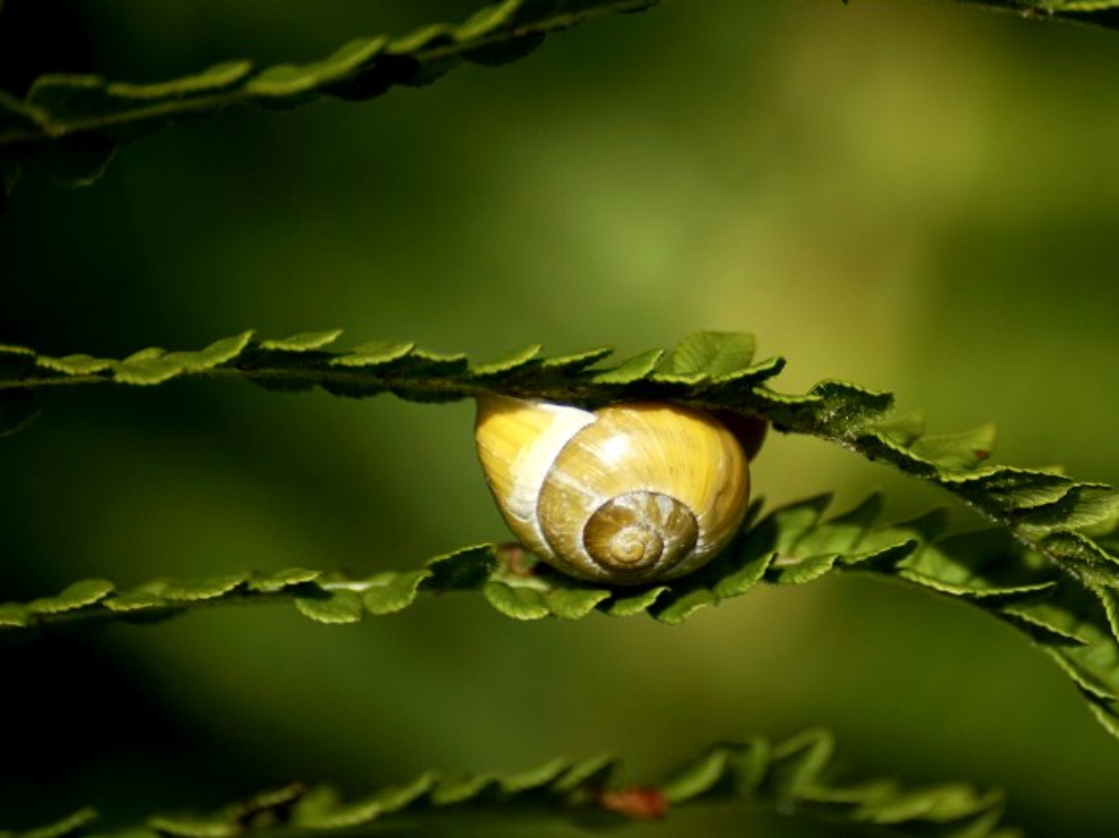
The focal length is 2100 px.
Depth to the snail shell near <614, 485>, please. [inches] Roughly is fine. About 6 in.
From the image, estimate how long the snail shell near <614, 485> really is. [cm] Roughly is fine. About 2 cm.
